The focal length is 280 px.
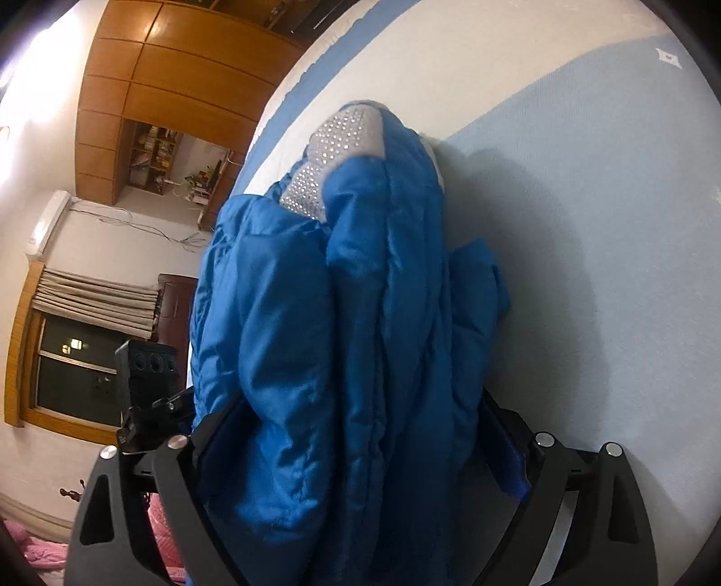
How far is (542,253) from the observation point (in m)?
0.089

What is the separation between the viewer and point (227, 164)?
2044 mm

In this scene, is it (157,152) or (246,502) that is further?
(157,152)

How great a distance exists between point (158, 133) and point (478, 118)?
3055 millimetres

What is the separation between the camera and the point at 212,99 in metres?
1.425

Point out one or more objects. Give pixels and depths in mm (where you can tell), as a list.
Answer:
- blind [98,302]
- wooden wardrobe [171,67]
- sheet [586,225]: 74 mm
- jacket [315,315]: 75 mm

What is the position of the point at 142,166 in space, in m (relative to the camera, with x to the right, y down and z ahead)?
(-2.342, -1.512, 1.981)

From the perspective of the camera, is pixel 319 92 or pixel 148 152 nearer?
pixel 319 92

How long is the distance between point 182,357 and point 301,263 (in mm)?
2584

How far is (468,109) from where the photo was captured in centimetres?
12.7

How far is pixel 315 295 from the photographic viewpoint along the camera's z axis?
0.076 meters

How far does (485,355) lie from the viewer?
8.9 centimetres

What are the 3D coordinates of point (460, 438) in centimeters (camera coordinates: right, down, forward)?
(3.5, 4.6, 8.3)

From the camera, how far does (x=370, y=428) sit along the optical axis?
0.235 ft

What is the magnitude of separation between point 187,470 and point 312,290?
0.227ft

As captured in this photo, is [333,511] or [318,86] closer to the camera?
[333,511]

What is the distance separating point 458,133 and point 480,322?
0.115 m

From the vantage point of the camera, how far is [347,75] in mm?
298
